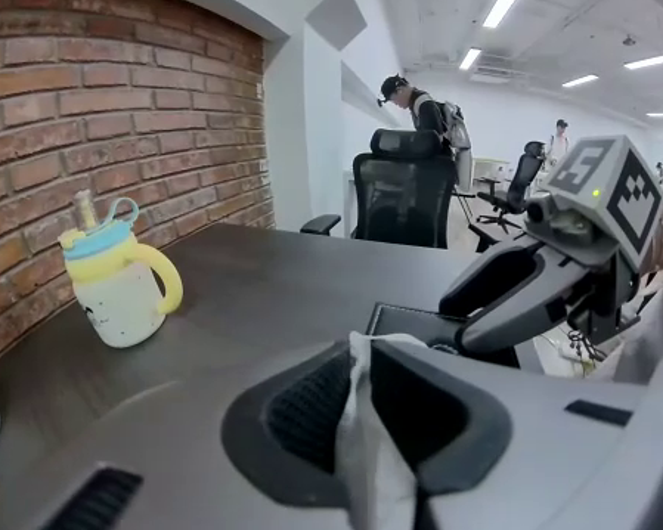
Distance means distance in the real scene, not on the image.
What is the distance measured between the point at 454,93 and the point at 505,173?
2099 mm

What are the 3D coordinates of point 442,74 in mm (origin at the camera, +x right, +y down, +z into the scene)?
(2294, -4036, 3372)

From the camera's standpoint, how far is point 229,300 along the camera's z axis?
0.364 m

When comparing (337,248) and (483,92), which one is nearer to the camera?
(337,248)

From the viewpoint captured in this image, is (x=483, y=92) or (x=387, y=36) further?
(x=483, y=92)

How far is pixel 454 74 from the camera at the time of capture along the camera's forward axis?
327.2 cm

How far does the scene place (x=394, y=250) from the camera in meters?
0.499

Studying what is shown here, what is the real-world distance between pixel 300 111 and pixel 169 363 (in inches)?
34.32

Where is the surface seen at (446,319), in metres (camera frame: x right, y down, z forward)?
(0.099, 0.050, 0.179)

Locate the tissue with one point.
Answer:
(369,449)

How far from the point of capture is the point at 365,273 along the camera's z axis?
0.419 meters

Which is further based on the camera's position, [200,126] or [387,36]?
[387,36]

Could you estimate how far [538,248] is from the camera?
0.142 m

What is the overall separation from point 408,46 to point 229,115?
4.591 m

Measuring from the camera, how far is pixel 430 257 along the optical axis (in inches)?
18.14

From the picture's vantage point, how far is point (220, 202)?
708mm

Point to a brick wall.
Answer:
[61, 108]

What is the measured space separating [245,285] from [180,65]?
63.1cm

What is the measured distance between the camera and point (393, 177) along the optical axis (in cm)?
101.8
